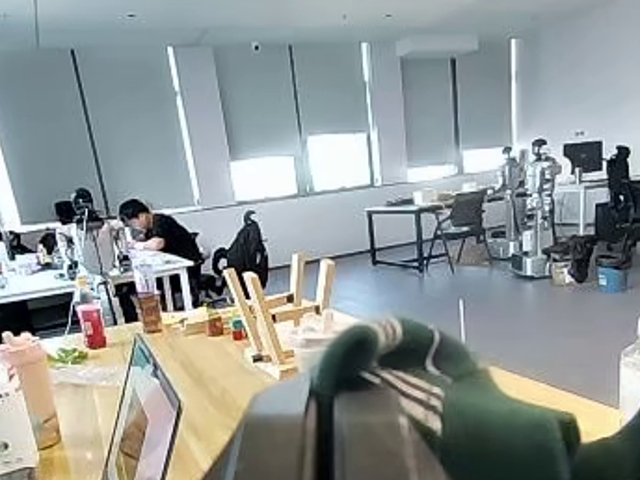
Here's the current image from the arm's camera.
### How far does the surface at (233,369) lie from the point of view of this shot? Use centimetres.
Its depth is about 115.7 cm.

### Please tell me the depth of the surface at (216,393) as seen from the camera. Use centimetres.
Approximately 102.3 cm.

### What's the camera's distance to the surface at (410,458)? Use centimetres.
6.8 cm or so.

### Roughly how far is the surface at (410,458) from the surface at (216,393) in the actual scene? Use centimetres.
Estimated: 101.1 cm.

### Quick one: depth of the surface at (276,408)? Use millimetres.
The surface at (276,408) sits about 81 mm away.

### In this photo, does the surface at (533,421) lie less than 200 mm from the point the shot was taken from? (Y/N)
Y

